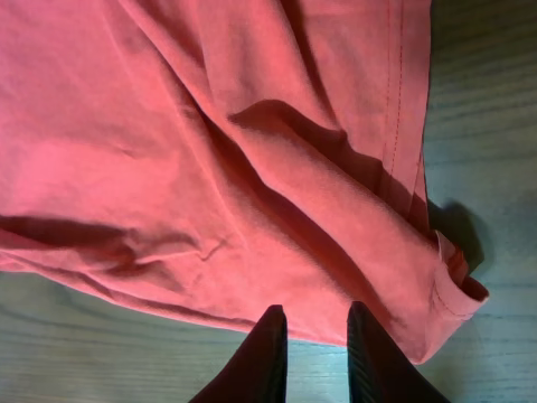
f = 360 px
How far does the hand need to go straight ahead to be even with the red cloth near (x=191, y=169), in centimetres? -> 12.7 cm
Please say whether the red cloth near (x=191, y=169) lies to the right of the robot's hand. Write 1 for yes and 0 for no. -> 0
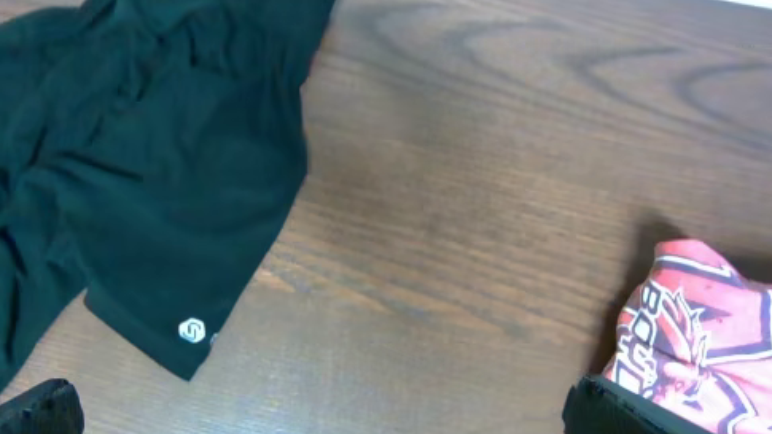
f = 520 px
How far does the hand need to go straight ahead to be even with the small white logo near (x=191, y=326), in centimetres? -> 23.6 cm
Please say whether the small white logo near (x=191, y=326) lies to the right of the robot's hand. Write 1 for yes and 0 for no. -> 0
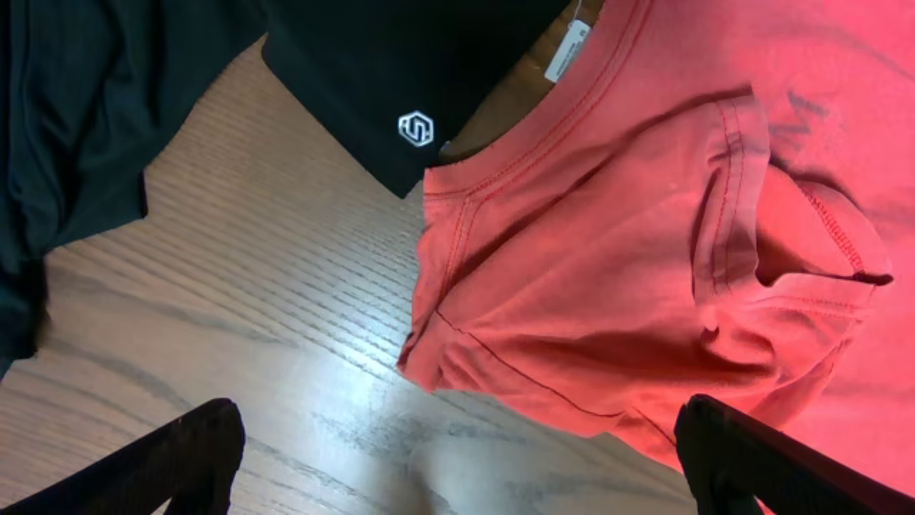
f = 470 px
How far does the hand need to go straight ahead to be even with the black garment near (x=376, y=59), in centimetres? -> 17.7 cm
Please say whether the black garment near (x=376, y=59) lies to the right of the robot's hand. Write 1 for yes and 0 for no. -> 0
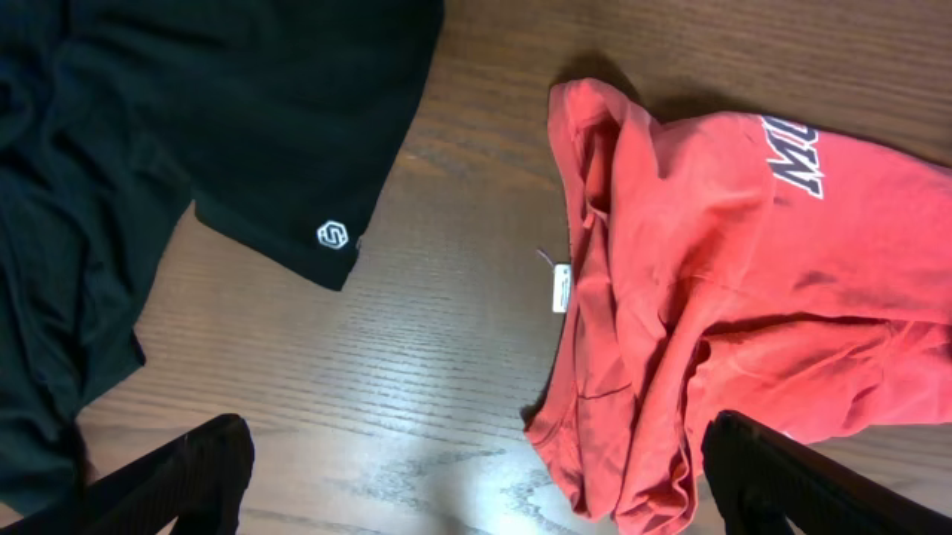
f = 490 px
How far does the hand need to go straight ahead to be even with the red cloth near (x=762, y=231), in centimetres? -> 20.7 cm
Please say whether the red cloth near (x=762, y=231) lies to the right of the robot's hand. Write 1 for yes and 0 for no. -> 1
